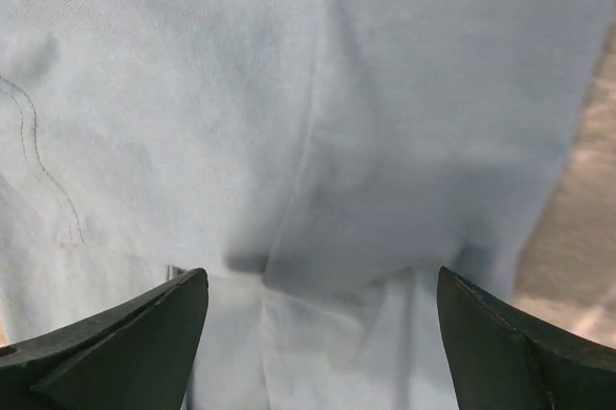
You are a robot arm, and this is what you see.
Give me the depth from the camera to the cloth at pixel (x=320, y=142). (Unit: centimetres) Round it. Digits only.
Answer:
14
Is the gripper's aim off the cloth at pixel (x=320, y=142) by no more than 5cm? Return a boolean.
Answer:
True
